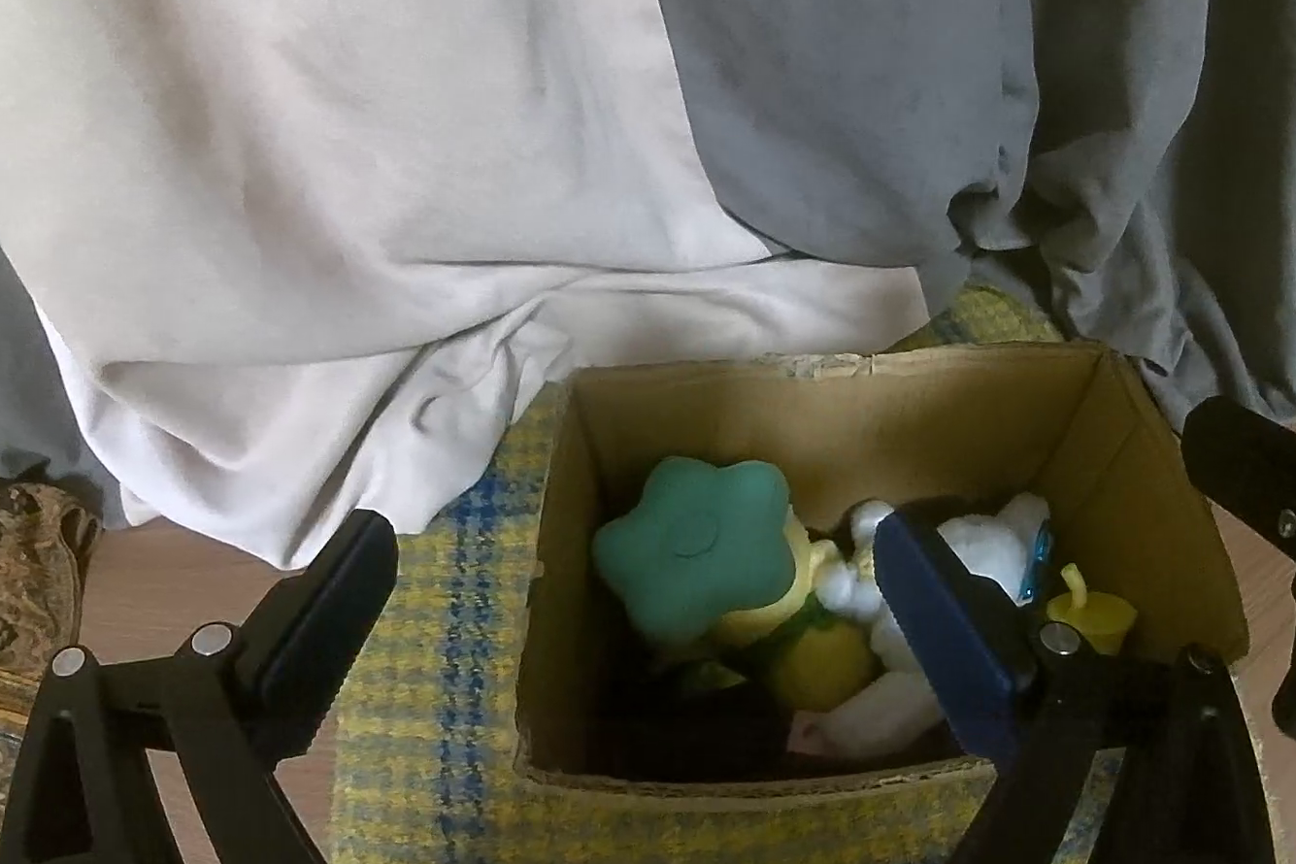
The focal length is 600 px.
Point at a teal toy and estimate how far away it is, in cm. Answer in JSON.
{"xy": [703, 547], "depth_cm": 20.8}
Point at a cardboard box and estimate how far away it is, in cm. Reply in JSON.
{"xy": [1059, 420], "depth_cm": 22.3}
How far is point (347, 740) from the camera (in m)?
0.249
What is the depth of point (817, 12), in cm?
25.7
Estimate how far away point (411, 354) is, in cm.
35.5
